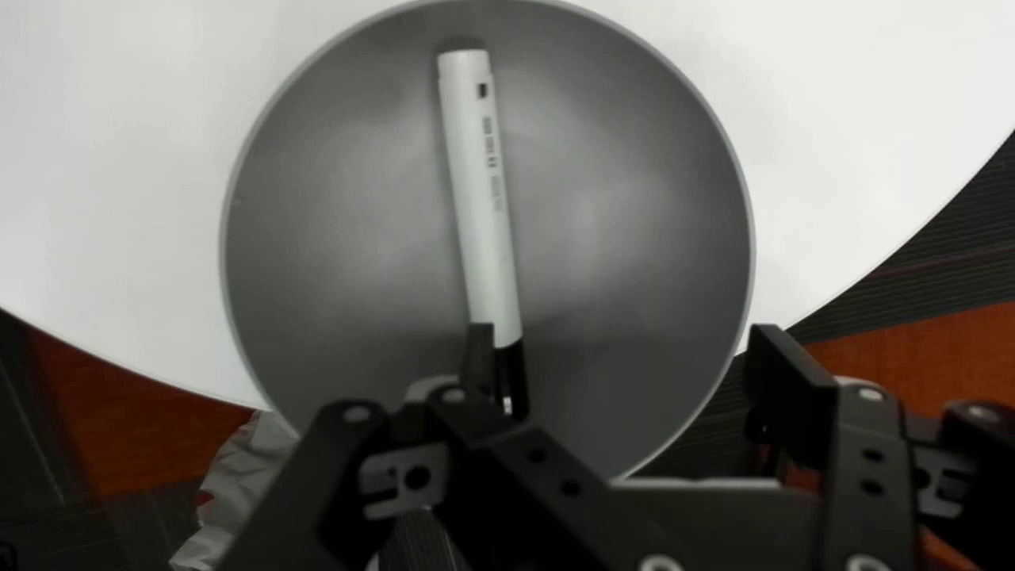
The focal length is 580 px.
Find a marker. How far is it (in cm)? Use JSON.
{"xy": [470, 125], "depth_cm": 20.1}
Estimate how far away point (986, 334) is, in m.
1.163
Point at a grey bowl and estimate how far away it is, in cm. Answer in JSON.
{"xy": [622, 173], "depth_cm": 22.2}
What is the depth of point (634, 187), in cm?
22.0
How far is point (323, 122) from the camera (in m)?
0.183
